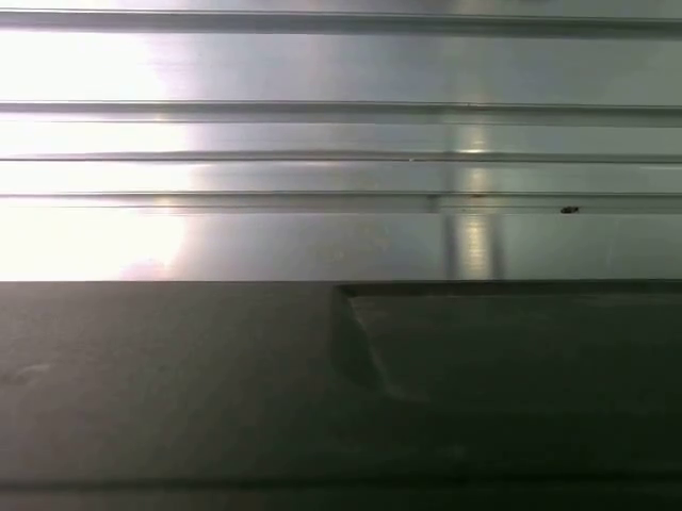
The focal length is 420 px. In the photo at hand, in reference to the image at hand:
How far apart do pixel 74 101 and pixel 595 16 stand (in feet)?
0.770

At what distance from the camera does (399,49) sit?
0.610ft

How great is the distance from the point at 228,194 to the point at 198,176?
0.015m

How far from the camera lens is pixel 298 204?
20.1 cm

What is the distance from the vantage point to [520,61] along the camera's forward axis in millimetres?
188

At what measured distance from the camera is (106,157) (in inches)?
7.48

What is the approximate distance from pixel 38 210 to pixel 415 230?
0.179 metres

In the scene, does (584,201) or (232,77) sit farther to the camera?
(584,201)

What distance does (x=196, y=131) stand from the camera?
0.188 m

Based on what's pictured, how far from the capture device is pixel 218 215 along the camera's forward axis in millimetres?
201

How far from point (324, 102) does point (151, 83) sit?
2.99 inches

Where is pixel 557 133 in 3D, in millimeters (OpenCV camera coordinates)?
(102, -59, 194)

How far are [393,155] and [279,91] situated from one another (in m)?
0.058

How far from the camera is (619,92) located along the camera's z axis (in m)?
0.191

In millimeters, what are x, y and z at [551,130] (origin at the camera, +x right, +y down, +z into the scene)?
(98, -60, 194)

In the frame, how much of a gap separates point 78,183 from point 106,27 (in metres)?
0.070

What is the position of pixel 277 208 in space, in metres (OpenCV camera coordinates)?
(-0.029, -0.025, 0.201)

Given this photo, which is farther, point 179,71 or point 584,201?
point 584,201

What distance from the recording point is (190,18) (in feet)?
0.599

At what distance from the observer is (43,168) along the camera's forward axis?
190mm
